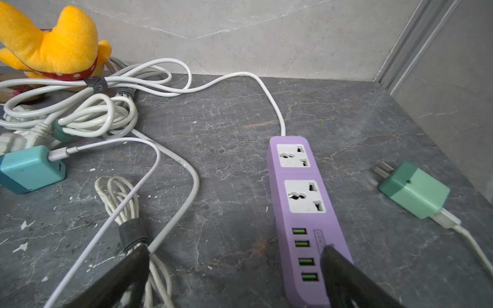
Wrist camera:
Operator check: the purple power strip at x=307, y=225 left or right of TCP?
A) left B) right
B
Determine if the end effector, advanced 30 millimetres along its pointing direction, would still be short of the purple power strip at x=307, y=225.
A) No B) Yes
B
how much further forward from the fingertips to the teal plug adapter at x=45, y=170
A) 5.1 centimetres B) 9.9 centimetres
B
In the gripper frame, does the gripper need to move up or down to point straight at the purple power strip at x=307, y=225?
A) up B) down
B
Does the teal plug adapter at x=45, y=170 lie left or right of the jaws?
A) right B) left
B
